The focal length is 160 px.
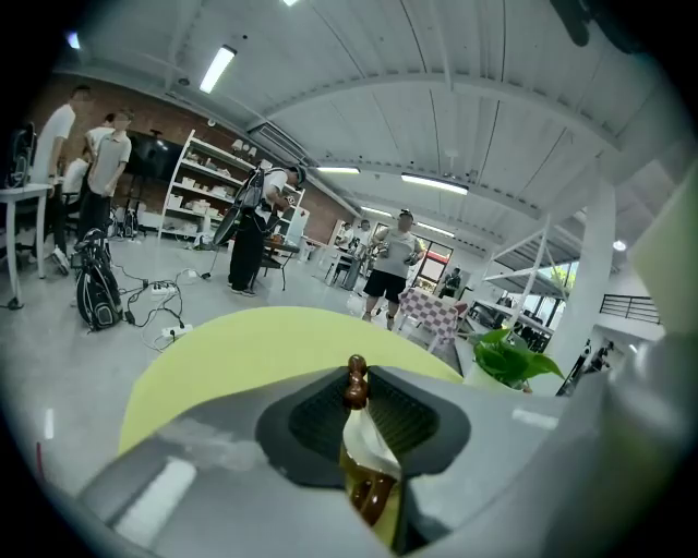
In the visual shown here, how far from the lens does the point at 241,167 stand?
2640 mm

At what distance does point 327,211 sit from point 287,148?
213.6 cm

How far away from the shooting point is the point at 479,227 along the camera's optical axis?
340.4cm

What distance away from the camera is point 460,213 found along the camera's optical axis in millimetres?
3282

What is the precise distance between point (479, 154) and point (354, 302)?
297.6 cm

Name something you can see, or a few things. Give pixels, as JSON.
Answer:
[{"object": "spoon", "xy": [366, 438]}]

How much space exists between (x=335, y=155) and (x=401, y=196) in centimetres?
193.5

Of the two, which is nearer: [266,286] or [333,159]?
[266,286]

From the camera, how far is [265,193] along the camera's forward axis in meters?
1.345

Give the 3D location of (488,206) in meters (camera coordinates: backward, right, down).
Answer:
(-2.466, 2.594, -1.448)

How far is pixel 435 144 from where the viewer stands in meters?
1.762

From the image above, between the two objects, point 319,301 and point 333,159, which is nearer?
point 319,301

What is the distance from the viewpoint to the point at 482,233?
11.211 feet

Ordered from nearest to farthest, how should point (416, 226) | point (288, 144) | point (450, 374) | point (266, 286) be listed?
point (450, 374), point (266, 286), point (288, 144), point (416, 226)

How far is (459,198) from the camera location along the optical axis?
108.89 inches

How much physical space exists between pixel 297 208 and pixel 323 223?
1076 mm

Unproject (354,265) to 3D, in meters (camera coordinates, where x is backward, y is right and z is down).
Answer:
(-3.472, 0.054, -0.351)

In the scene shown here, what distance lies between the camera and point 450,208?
333.6 cm
